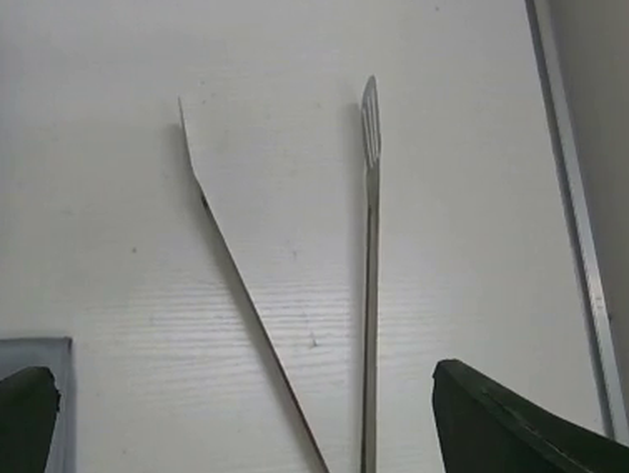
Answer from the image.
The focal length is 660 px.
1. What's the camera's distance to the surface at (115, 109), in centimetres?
roughly 41.8 cm
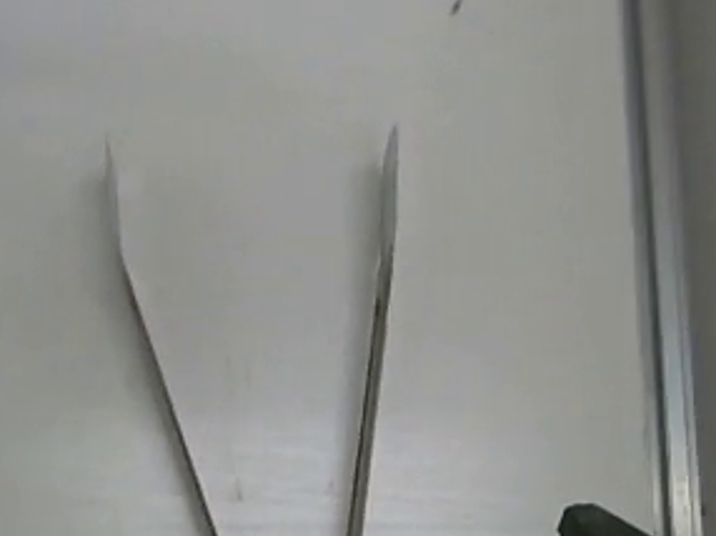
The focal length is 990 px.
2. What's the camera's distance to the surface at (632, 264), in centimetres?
roughly 46.5 cm
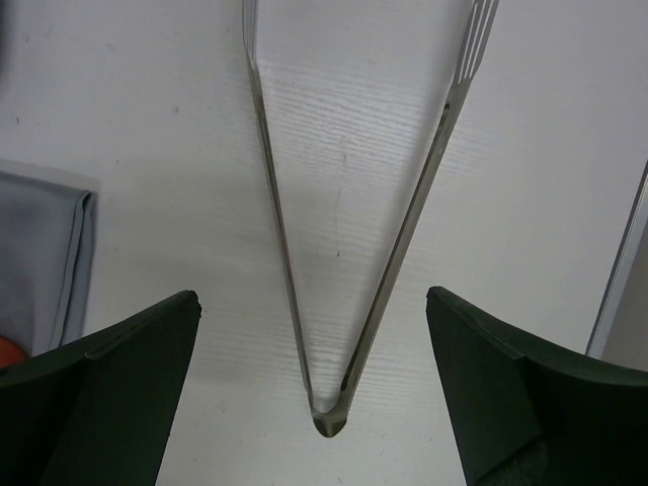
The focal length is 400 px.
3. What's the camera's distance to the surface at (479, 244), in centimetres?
roughly 24.8 cm
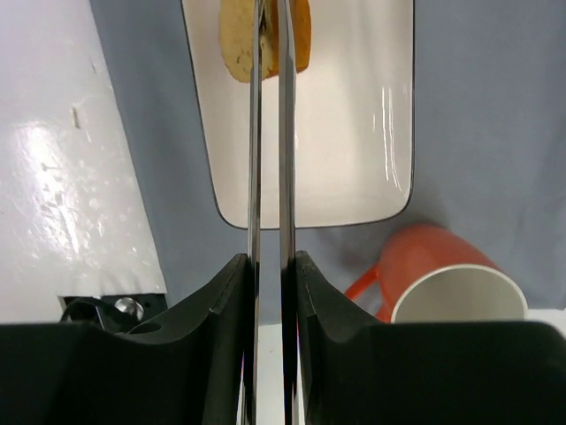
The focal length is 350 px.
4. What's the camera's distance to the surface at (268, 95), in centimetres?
roughly 26.4 cm
